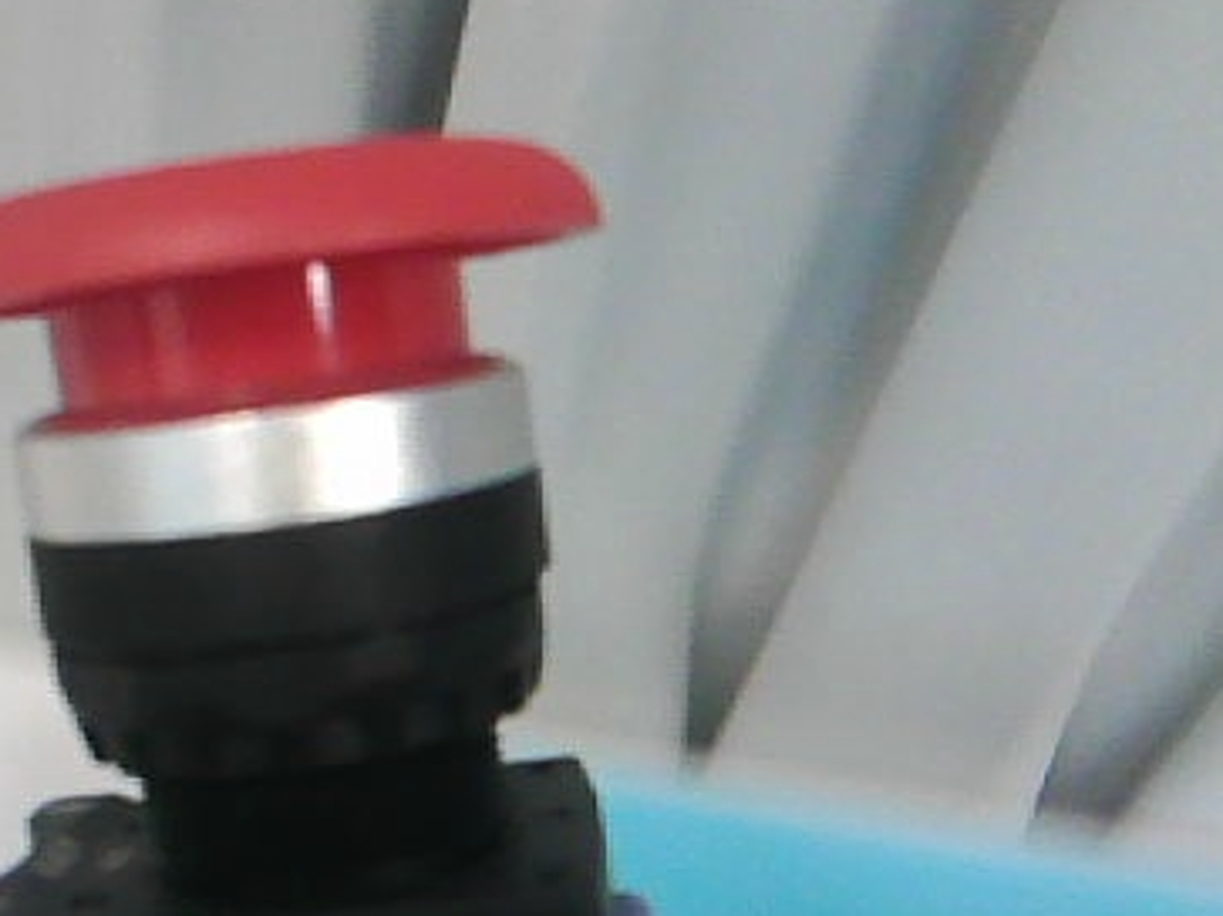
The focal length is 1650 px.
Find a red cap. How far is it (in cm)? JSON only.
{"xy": [257, 281], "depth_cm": 8.1}
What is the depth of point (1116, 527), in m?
0.40
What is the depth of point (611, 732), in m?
0.52
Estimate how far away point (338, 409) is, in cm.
8.1
